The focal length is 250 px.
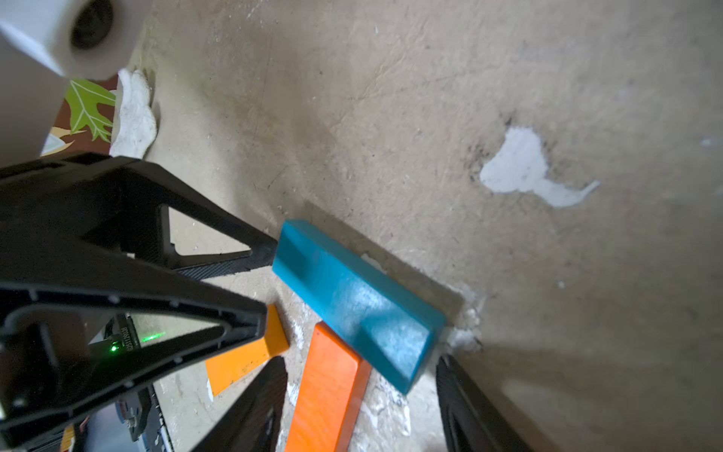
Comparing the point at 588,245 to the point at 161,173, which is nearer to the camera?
the point at 588,245

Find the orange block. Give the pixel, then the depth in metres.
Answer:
[324,390], 0.118 metres

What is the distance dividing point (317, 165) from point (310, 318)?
80 millimetres

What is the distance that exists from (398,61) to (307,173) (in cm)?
6.9

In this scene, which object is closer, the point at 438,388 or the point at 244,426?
the point at 244,426

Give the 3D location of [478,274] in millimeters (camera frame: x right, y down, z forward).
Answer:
(43, 17, 92)

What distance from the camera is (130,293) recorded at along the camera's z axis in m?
0.076

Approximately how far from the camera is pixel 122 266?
8.0 cm

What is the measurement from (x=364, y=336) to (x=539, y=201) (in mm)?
77

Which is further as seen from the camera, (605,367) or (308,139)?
(308,139)

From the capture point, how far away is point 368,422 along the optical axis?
12.2 centimetres

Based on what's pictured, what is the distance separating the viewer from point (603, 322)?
7.3 centimetres

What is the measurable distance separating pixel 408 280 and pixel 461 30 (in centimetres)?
9.2

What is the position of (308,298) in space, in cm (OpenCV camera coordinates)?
(-2.5, 3.3, 12.3)

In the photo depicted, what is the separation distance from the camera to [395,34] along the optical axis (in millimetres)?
111

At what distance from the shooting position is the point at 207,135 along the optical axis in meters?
0.218

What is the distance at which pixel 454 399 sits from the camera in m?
0.079

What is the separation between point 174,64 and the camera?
0.260 metres
